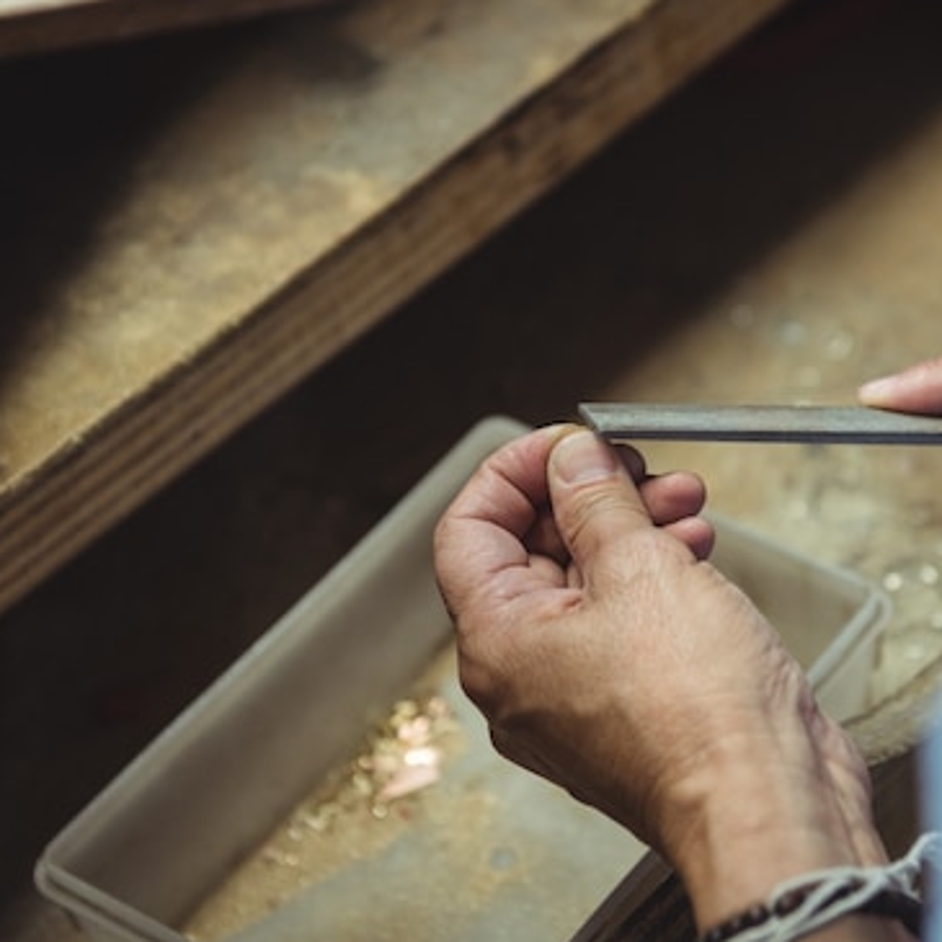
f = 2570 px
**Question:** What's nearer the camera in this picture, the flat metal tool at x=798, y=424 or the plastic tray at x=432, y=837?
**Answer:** flat metal tool

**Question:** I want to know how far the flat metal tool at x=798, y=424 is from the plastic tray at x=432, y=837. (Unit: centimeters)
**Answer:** 24.4

